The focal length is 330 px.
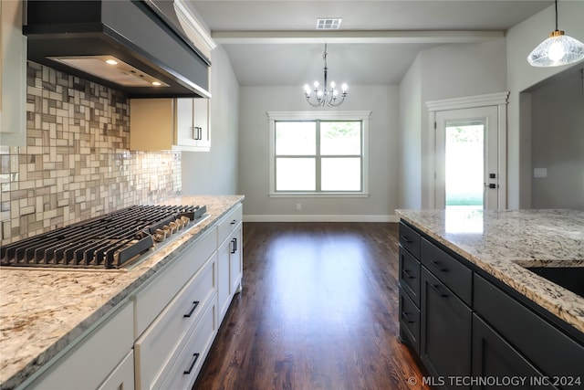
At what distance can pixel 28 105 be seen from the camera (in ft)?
4.39

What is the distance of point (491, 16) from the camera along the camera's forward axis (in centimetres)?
408

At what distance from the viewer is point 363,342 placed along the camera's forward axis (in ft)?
7.25

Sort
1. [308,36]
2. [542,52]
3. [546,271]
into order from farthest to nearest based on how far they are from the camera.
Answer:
[308,36], [542,52], [546,271]

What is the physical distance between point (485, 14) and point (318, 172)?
3832mm

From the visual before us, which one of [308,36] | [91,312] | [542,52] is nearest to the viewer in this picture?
[91,312]

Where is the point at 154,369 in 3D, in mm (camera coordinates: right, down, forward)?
(-487, 618, 1160)

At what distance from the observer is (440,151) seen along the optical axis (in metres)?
5.09

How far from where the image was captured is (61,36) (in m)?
1.04

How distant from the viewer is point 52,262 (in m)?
1.06

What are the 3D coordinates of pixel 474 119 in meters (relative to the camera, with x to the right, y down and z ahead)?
(2.68, -1.12, 4.82)

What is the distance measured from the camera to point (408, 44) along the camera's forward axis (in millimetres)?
5164

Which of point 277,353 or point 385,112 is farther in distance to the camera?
point 385,112

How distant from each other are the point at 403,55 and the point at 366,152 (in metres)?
1.96

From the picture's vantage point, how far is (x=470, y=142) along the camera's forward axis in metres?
4.88

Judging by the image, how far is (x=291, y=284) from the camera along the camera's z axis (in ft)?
10.8

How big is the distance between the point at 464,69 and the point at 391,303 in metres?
3.84

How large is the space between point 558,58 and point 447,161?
9.68 ft

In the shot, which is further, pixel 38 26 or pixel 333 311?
pixel 333 311

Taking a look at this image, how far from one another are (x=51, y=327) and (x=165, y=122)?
65.3 inches

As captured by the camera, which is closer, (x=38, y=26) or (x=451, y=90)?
(x=38, y=26)

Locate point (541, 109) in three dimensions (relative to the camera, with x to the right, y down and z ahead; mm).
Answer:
(3468, -1192, 4547)

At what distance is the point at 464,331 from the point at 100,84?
218 centimetres
